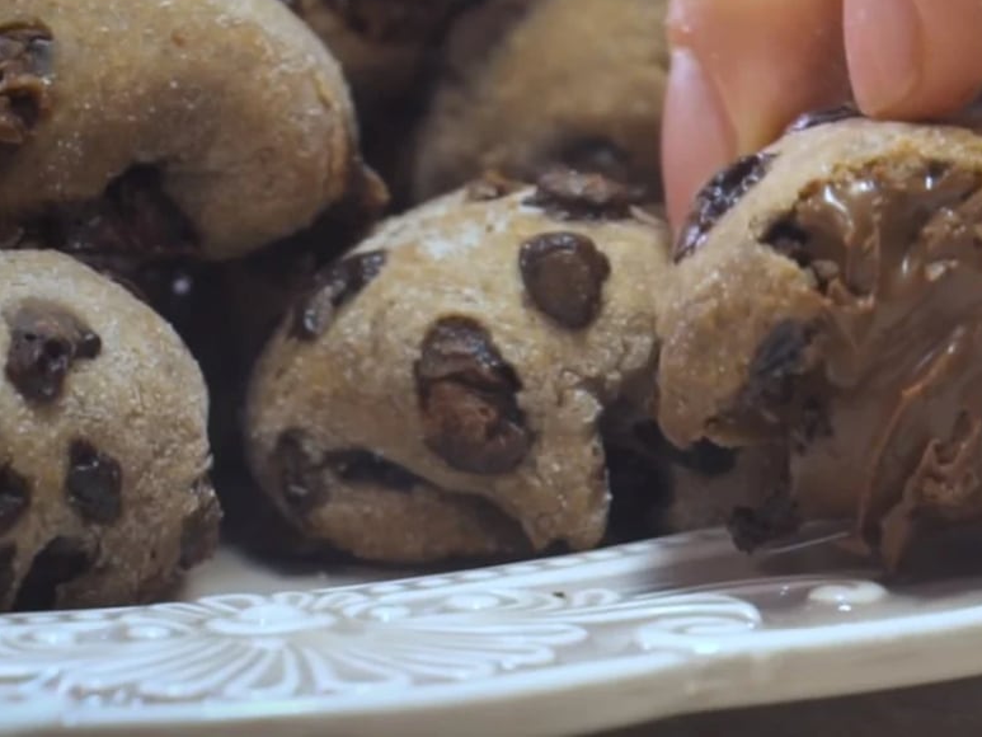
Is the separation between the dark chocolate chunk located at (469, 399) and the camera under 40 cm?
yep
